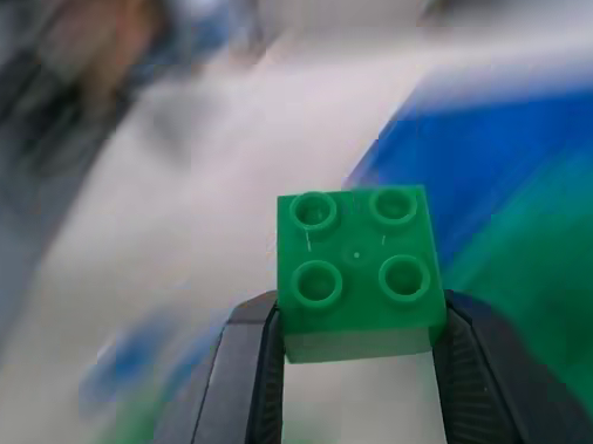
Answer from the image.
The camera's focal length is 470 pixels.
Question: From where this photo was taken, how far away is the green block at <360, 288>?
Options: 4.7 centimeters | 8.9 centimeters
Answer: 8.9 centimeters

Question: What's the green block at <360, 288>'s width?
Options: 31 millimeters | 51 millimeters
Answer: 31 millimeters

